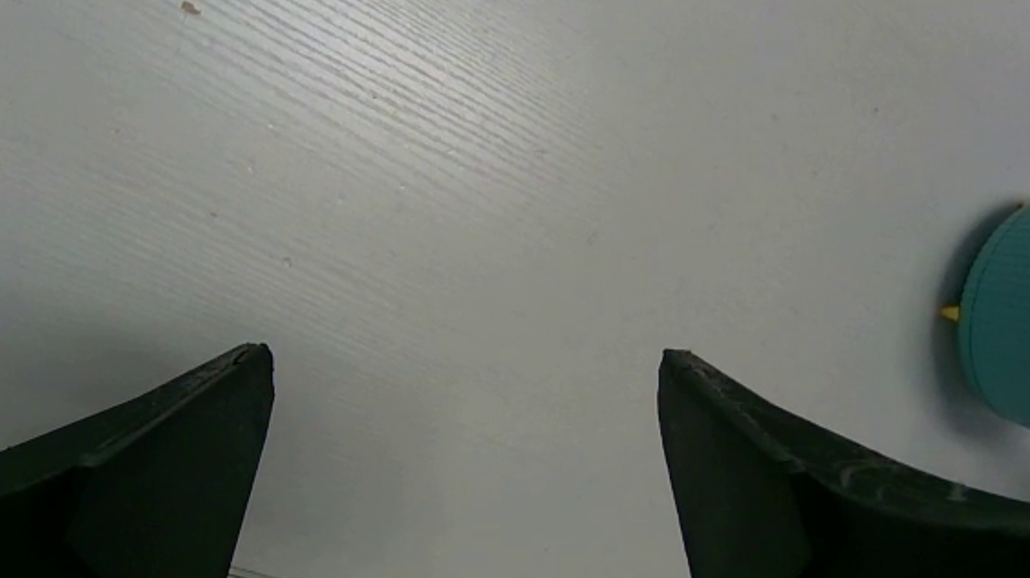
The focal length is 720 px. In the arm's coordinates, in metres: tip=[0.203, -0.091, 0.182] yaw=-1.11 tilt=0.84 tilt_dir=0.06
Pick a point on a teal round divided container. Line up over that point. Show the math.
Teal round divided container: pixel (1023, 300)
Spot straight below the gripper: (320, 272)
Offset right in the picture: about 0.364 m
Offset up in the picture: about -0.025 m
Picture right, in the arm's axes = (cos(yaw), sin(yaw)) = (cos(-1.11), sin(-1.11)) = (0.445, -0.896)
Picture up, in the arm's axes = (-sin(yaw), cos(yaw)) = (0.896, 0.445)
Move = offset right * picture right + offset up * picture up = 0.364 * (0.445, -0.896) + (-0.025) * (0.896, 0.445) = (0.140, -0.337) m
Goal = tip + move = (0.203, -0.091) + (0.140, -0.337) = (0.343, -0.428) m
Distance to move = sqrt(0.140^2 + (-0.337)^2) = 0.365 m
Lined up to begin with (within 0.02 m)? 0.365 >= 0.02, so no
